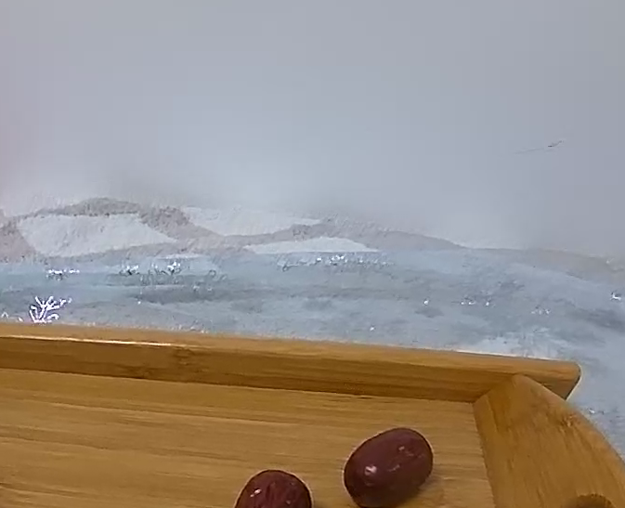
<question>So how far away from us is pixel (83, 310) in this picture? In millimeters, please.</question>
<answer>330 mm.</answer>
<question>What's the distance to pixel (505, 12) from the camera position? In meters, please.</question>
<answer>0.499 m.</answer>
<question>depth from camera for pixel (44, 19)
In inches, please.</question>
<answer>20.2 in.</answer>
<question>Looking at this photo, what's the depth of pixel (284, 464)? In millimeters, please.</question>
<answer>223 mm.</answer>
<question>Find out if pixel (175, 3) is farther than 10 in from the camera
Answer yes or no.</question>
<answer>Yes.</answer>
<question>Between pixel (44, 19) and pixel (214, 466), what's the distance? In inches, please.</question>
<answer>17.1 in.</answer>
